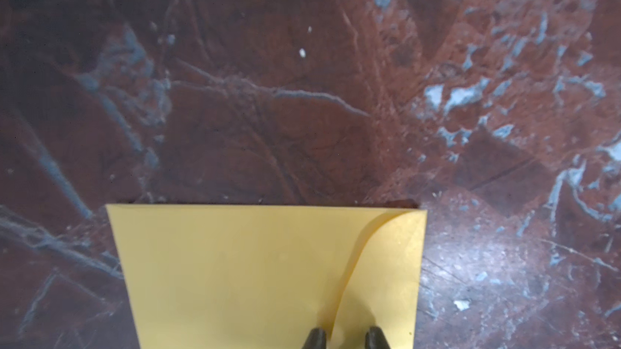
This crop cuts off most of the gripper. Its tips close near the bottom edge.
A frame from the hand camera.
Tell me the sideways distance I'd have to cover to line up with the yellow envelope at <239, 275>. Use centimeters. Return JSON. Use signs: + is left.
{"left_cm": 3.9}
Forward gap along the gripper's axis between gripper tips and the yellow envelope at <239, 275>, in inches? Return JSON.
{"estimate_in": 0.3}
